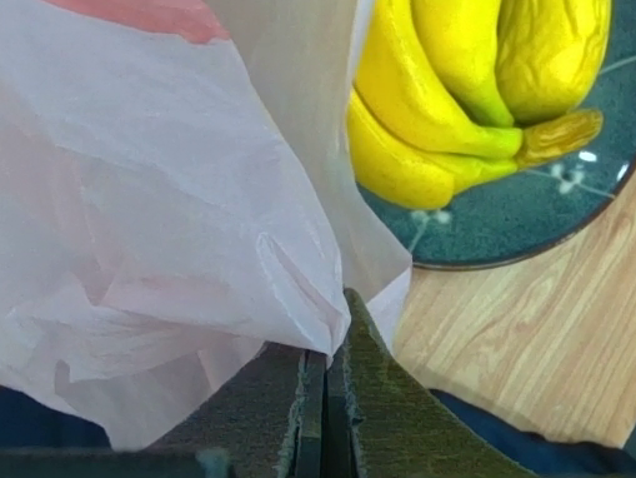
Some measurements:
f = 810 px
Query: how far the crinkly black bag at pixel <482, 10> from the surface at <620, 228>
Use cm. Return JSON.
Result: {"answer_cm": null}
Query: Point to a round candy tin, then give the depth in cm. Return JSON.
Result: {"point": null, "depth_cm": null}
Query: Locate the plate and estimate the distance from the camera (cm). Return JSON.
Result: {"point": [571, 175], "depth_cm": 36.4}
